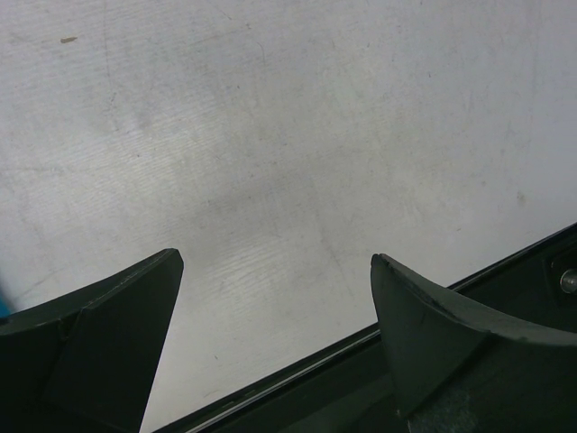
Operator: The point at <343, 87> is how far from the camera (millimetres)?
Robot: Roughly 336 millimetres from the viewpoint.
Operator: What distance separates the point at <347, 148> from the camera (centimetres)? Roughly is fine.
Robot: Looks like 34 centimetres.
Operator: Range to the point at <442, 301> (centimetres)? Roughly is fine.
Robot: It's 9 centimetres away.
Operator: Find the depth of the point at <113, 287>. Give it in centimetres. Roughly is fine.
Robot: I'd say 10 centimetres.
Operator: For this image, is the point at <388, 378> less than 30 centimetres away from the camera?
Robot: no
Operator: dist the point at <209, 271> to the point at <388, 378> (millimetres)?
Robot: Around 229 millimetres.
